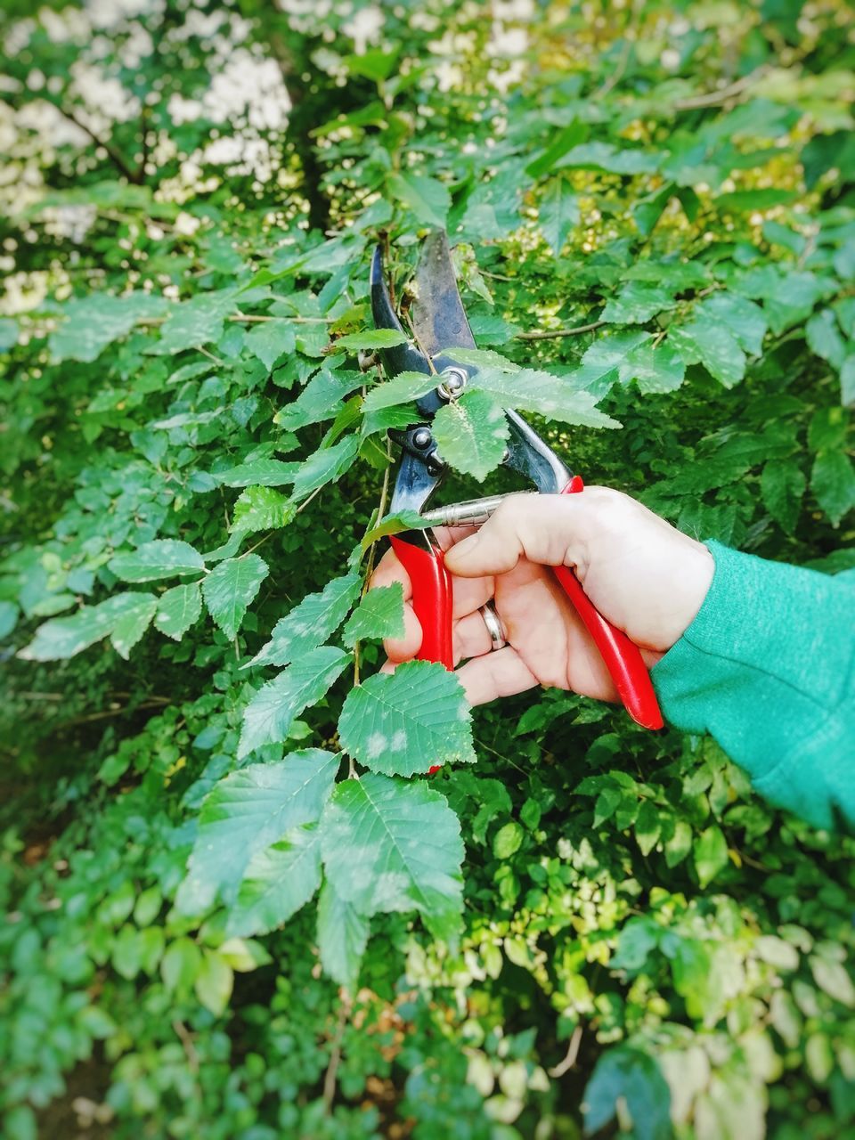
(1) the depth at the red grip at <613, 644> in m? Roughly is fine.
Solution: 0.29 m.
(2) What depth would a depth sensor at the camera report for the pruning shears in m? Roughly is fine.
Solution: 0.31 m.
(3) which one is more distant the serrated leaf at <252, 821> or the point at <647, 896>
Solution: The point at <647, 896>.
